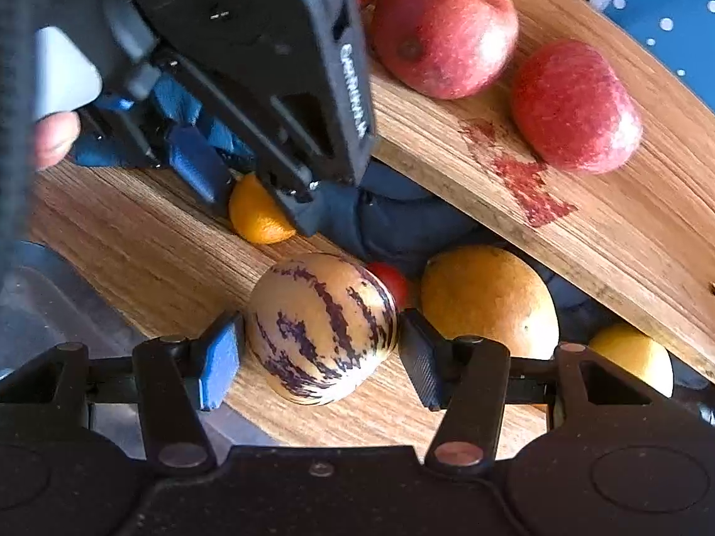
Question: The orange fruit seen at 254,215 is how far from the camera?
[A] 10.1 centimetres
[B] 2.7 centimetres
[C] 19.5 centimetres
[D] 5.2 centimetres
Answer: C

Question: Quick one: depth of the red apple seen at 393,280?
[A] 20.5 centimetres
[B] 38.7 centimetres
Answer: A

